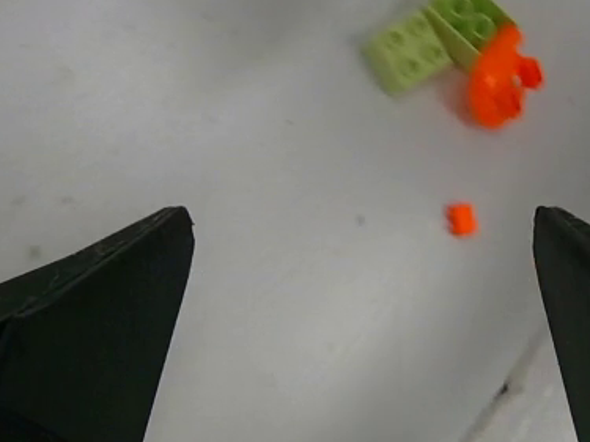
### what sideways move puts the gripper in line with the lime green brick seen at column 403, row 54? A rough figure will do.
17 mm to the right

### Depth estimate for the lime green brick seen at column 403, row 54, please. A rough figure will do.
307 mm

